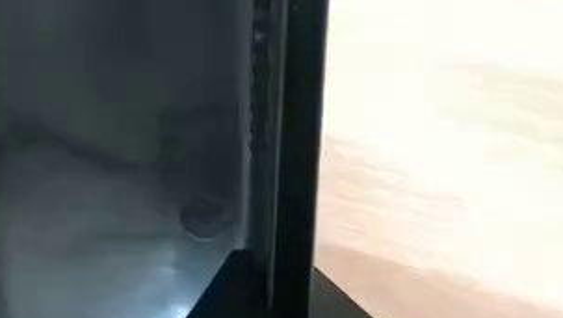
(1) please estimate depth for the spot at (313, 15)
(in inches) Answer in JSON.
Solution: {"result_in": 2.6}
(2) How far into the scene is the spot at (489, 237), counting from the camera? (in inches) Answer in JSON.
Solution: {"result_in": 9.0}
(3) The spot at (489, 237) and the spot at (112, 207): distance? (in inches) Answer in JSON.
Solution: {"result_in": 5.4}
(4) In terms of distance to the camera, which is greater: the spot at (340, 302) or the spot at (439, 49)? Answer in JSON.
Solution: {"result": "spot at (439, 49)"}
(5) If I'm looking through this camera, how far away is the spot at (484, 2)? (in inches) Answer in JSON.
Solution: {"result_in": 9.5}
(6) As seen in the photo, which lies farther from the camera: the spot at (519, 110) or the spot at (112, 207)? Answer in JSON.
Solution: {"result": "spot at (519, 110)"}
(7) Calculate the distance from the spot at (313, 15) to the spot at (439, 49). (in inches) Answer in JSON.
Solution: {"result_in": 7.3}
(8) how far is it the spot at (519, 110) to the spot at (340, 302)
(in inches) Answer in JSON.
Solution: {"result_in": 6.8}
